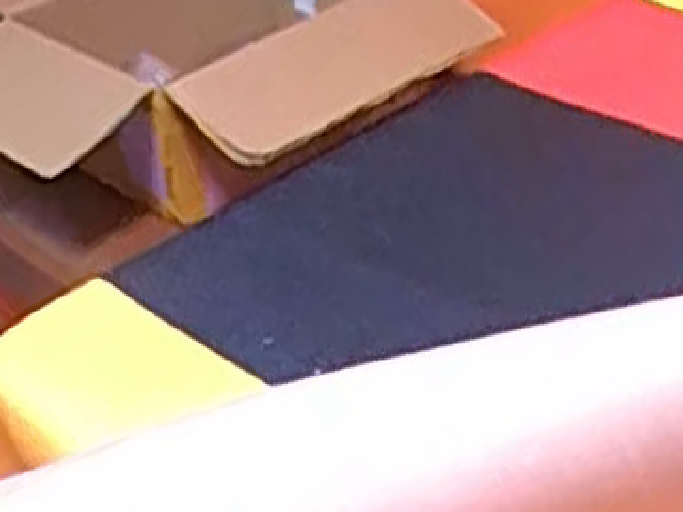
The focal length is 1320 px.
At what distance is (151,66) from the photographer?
1154 mm

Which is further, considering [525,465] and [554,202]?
[554,202]

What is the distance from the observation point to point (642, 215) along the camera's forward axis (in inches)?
16.53

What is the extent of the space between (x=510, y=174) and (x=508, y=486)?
0.715ft

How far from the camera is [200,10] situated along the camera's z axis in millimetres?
1227

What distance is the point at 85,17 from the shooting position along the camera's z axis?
1.167 meters

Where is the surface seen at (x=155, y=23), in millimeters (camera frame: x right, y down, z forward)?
(-166, -209, 1215)

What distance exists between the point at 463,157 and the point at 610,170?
0.052 metres

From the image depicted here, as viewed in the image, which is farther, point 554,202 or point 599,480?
point 554,202

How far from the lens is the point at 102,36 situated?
1.190 m

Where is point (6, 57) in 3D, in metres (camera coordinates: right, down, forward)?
(-0.265, -0.157, 1.083)

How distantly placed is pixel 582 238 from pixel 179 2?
84.1 centimetres

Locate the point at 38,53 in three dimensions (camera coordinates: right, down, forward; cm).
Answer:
(-24.2, -16.2, 109.2)

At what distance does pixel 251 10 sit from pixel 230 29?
0.026 meters

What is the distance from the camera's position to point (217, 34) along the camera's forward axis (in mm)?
1261

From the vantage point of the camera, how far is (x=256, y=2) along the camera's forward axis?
1.255 m

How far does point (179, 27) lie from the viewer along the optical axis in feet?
4.054

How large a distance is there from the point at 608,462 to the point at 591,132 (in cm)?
21.4

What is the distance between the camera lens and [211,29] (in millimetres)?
1250

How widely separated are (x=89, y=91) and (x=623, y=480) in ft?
3.039
